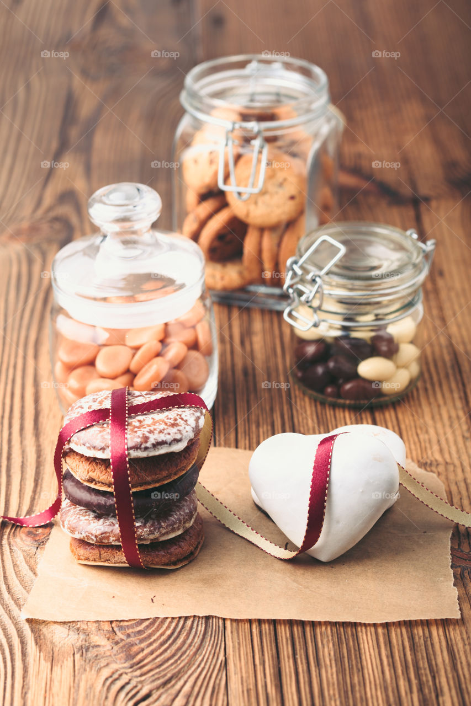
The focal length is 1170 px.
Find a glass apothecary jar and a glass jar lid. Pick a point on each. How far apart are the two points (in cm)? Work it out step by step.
Glass apothecary jar: pixel (254, 169), depth ≈ 76.6 cm
Glass jar lid: pixel (357, 270), depth ≈ 73.4 cm
Gap in the image plane ≈ 9.4 cm
Depth gap = 76.6 - 73.4 = 3.2 cm
Distance = √(gap in the image plane² + depth gap²) = √(9.4² + 3.2²) = 9.9 cm
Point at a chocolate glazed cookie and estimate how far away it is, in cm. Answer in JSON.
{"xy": [139, 497], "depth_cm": 59.3}
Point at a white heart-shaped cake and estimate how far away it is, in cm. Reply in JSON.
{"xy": [345, 488], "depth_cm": 59.8}
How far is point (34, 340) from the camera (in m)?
0.802
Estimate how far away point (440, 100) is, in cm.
109.9
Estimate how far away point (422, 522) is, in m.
0.637
